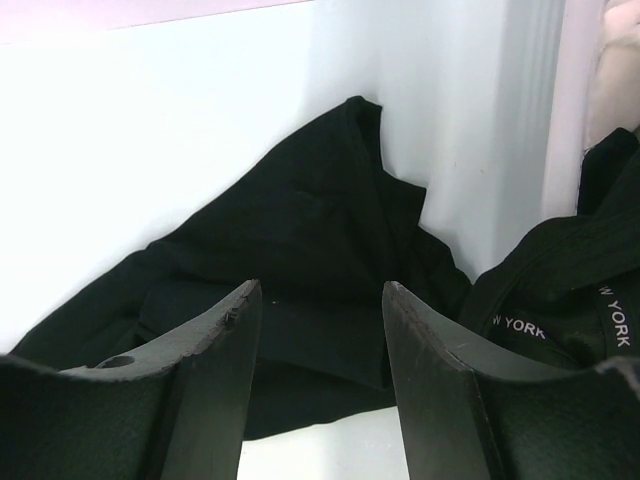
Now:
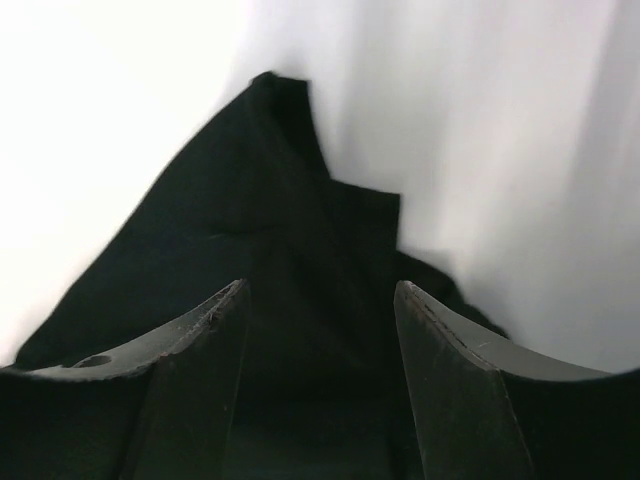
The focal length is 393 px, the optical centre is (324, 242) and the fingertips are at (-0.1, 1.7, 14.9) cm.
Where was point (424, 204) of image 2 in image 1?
[435, 195]
